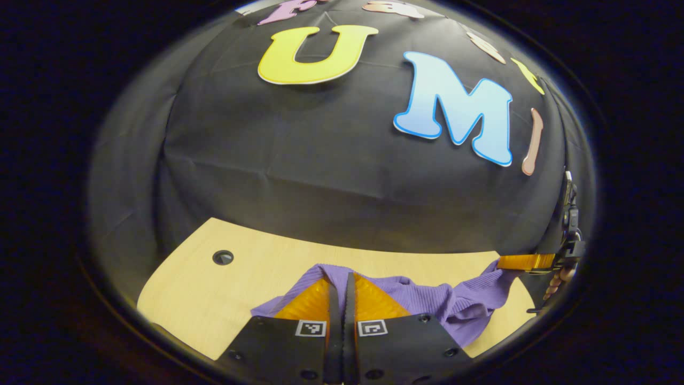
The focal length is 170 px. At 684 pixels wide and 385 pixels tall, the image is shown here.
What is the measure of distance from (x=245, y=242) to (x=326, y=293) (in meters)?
0.423

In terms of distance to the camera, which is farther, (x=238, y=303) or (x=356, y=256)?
(x=356, y=256)

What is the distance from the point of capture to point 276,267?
364 mm

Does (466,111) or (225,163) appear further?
(225,163)

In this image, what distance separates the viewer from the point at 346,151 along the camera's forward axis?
1.306ft

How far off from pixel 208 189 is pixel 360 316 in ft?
2.165

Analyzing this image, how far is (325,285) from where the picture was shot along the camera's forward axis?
11.4 centimetres

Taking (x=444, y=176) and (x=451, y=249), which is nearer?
(x=444, y=176)

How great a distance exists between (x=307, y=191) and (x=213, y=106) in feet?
1.623

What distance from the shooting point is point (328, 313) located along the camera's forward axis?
0.076m

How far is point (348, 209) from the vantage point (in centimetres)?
45.6

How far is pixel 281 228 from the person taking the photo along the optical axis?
50.0 cm

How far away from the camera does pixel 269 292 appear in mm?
287

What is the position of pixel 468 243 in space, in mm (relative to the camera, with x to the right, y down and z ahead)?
(485, 203, 497)

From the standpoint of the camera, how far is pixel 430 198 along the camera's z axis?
0.424 meters

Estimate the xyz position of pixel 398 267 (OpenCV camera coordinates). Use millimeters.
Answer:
(170, 239, 446)

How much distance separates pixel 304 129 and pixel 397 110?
0.775ft
